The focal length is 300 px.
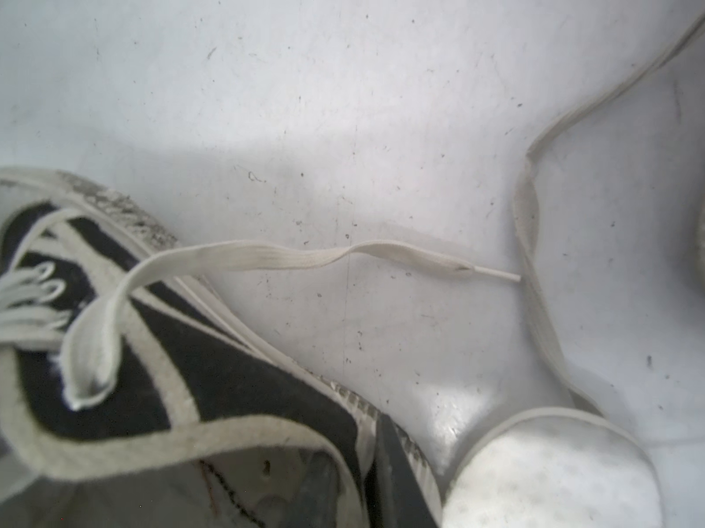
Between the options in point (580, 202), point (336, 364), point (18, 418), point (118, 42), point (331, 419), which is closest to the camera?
point (18, 418)

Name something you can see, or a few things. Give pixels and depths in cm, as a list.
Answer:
- shoe [231, 375]: 8.2 cm

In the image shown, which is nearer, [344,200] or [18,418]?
[18,418]

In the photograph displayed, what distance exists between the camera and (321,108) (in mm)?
135

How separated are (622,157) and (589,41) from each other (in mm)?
41

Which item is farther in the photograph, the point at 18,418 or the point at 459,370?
the point at 459,370

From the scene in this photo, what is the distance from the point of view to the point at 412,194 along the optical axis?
0.125m

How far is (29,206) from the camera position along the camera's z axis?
108 millimetres

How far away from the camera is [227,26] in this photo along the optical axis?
147mm

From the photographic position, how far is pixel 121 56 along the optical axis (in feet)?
0.541

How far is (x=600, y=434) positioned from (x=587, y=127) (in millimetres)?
105

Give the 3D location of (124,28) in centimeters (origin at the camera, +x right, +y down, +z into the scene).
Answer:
(-12.4, -12.0, 16.3)

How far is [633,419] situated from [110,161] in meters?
0.271

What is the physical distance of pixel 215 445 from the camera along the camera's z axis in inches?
2.71

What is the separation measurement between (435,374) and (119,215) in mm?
138

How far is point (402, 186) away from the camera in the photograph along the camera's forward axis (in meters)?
0.126

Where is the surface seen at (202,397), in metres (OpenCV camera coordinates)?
(-0.037, 0.030, 0.073)

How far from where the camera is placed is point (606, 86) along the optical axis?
10.5 centimetres
